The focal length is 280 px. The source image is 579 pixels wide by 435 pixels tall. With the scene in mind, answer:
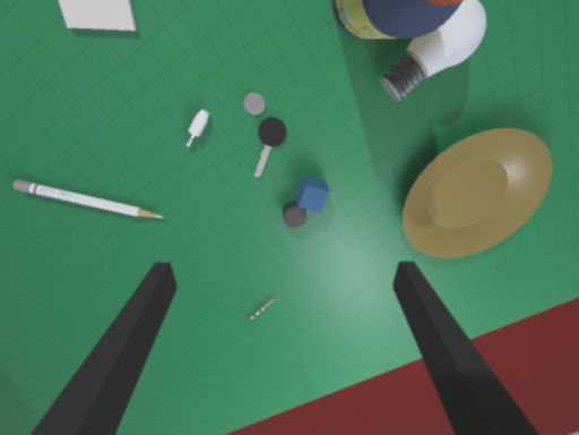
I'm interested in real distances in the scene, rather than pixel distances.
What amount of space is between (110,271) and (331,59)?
33.1 cm

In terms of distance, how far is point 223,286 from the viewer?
35.9 cm

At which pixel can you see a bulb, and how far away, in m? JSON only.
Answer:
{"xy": [437, 50], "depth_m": 0.199}

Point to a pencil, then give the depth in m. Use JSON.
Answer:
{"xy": [81, 198], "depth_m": 0.270}

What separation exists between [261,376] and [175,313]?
20.7 cm

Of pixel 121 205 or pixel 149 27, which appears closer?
pixel 149 27

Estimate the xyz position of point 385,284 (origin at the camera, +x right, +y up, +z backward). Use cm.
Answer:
(13.1, -9.2, -38.2)

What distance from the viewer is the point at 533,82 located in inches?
9.97

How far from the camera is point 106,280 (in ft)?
1.11

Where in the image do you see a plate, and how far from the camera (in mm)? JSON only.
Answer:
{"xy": [477, 193], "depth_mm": 309}

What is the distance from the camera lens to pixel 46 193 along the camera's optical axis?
26.3 cm

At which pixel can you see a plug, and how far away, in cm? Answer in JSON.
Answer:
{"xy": [197, 125], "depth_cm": 24.0}

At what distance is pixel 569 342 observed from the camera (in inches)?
75.87

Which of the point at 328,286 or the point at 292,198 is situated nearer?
the point at 292,198

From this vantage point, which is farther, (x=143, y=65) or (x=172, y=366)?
(x=172, y=366)

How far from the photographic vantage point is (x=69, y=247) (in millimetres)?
308

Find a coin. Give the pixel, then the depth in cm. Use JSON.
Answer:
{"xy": [255, 103], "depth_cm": 24.2}

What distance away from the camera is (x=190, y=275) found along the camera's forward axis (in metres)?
0.34

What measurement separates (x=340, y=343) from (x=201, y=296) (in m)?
0.24

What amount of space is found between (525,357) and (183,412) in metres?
2.46

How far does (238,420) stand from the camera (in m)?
0.56

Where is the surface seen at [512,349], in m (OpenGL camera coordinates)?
(1.536, -0.906, -1.915)

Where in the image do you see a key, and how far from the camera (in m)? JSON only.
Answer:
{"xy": [269, 138], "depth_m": 0.259}
